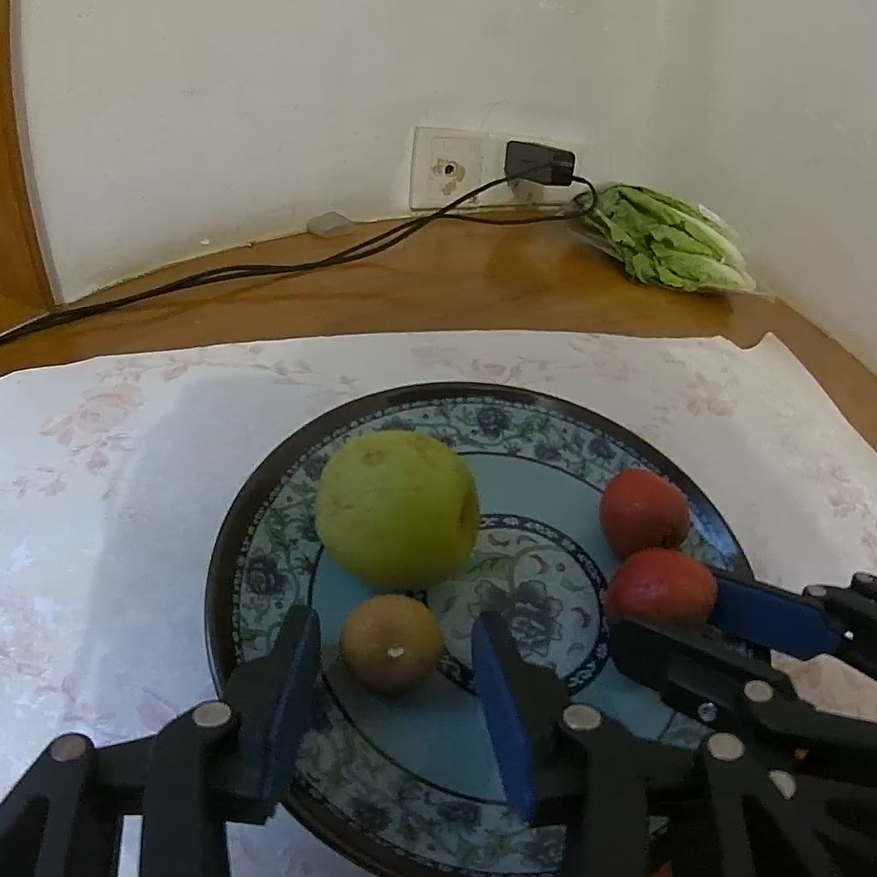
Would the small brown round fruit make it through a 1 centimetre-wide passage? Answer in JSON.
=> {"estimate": false}
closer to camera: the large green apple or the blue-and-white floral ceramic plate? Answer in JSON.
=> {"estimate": "large green apple"}
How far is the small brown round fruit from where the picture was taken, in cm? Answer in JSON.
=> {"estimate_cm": 10.9}
